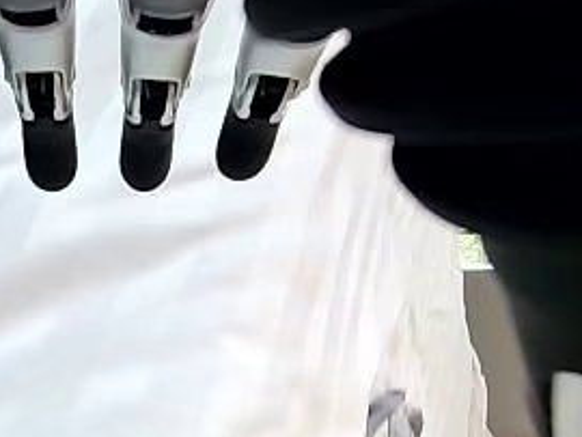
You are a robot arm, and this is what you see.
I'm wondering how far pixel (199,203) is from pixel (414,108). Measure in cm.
20.6cm.
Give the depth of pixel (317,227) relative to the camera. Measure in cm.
29.4cm.
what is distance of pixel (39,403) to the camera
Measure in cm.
22.5cm.
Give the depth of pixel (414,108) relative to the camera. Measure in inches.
3.0in.
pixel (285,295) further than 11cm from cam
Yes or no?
Yes.
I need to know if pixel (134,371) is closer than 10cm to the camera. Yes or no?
No.
